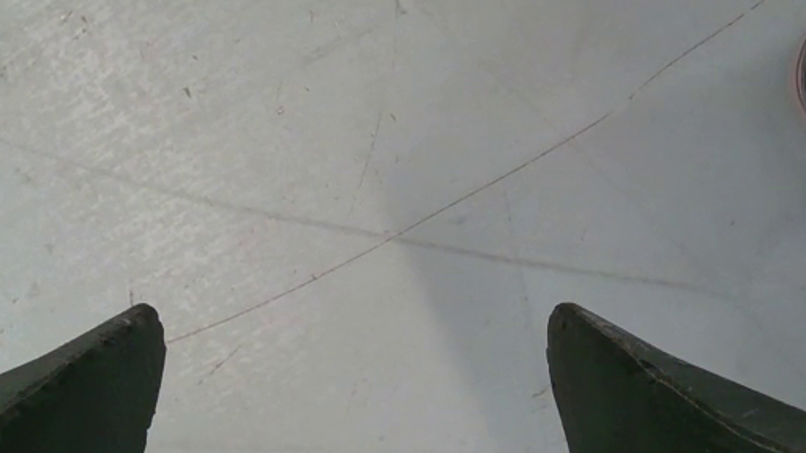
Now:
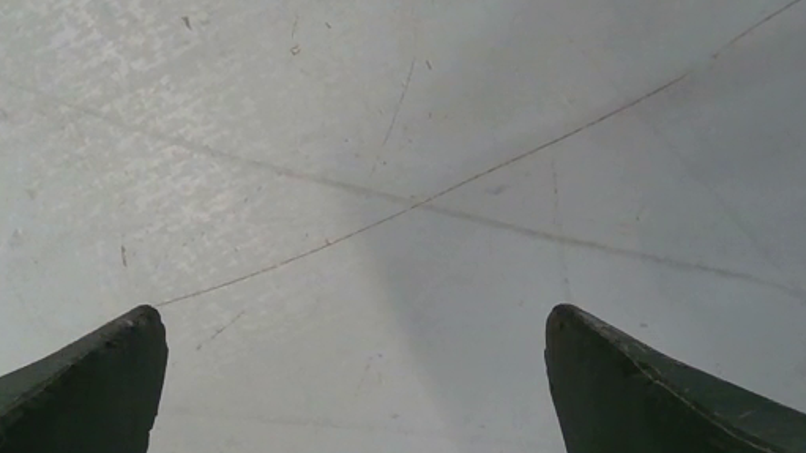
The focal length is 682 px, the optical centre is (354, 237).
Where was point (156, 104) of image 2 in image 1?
[161, 163]
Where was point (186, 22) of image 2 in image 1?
[187, 92]
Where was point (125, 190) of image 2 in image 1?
[133, 240]
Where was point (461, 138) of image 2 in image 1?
[425, 177]
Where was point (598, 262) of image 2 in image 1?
[552, 281]
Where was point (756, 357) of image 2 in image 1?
[701, 359]
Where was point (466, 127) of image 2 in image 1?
[428, 168]
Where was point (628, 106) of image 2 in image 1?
[564, 142]
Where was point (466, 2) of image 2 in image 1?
[421, 64]
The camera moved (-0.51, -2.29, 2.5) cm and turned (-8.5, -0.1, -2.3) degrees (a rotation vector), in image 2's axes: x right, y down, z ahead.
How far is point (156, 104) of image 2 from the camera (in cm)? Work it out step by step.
In image 1: (161, 163)
Lens distortion: small
Corrected for the turn = (161, 163) rotated by (8.5, 0.1, 2.3) degrees = (162, 50)
Parallax in y = 50 - 104 = -54 px
Pixels from centre = 50 - 237 = -187 px
Depth = (focal length × move down - pixels from centre × move ahead) / parallax = (682 × (-2.29) - (-187) × 2.5) / (-54) = (-1561.78 - (-467.5)) / (-54) = -1094.28 / (-54) = 20.3 cm
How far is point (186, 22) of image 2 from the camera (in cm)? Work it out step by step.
In image 1: (187, 92)
Lens distortion: small
Corrected for the turn = (187, 92) rotated by (8.5, 0.1, 2.3) degrees = (189, -25)
Parallax in y = -25 - 22 = -47 px
Pixels from centre = -25 - 237 = -262 px
Depth = (focal length × move down - pixels from centre × move ahead) / parallax = (682 × (-2.29) - (-262) × 2.5) / (-47) = (-1561.78 - (-655)) / (-47) = -906.78 / (-47) = 19.3 cm
